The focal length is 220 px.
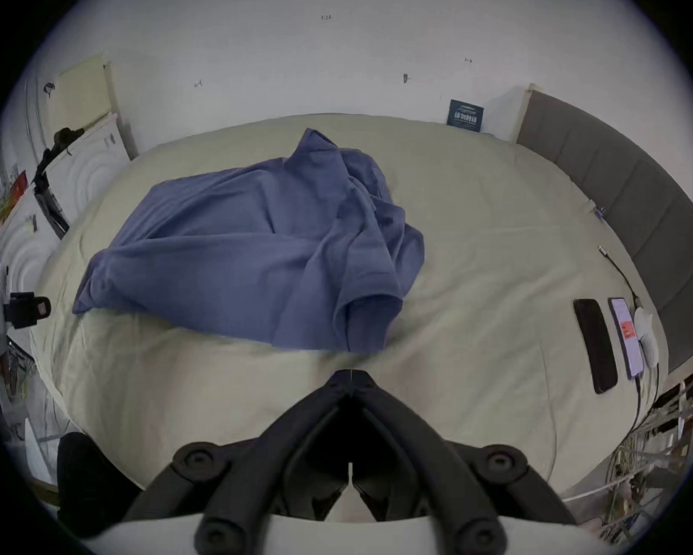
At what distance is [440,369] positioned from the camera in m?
0.178

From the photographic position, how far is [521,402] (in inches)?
5.81

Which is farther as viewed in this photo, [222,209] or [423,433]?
[222,209]

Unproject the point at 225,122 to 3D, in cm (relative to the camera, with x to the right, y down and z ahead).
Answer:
(-61.4, -77.1, 80.9)

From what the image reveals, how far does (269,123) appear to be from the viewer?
2.298 ft

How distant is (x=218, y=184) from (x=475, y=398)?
1.609ft

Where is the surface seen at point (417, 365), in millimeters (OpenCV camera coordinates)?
(64, 80, 181)

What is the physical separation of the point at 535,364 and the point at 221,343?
335 mm

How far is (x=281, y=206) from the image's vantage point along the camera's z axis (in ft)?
0.990

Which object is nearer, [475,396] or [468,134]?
[475,396]

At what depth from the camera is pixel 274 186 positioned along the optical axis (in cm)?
32.0

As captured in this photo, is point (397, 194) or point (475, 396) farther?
point (397, 194)

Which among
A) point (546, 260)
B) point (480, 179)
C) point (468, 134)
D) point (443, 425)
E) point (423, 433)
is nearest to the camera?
point (423, 433)

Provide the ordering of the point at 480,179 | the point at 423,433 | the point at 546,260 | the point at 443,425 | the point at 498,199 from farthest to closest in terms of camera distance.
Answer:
the point at 480,179, the point at 498,199, the point at 546,260, the point at 443,425, the point at 423,433

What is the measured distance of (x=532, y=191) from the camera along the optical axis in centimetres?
36.9

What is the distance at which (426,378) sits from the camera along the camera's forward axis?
17.5cm

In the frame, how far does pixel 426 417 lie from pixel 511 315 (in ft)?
0.501

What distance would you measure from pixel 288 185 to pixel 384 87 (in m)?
0.809

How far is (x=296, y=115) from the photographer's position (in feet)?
2.637

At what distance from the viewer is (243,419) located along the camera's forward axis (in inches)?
5.99

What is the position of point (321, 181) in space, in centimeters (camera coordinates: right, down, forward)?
(-3.9, -14.5, 31.1)

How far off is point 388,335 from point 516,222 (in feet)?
1.034

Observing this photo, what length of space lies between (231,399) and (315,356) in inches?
3.57
